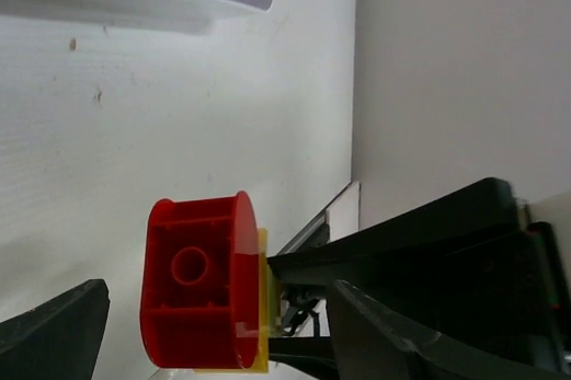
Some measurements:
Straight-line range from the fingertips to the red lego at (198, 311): 19mm.
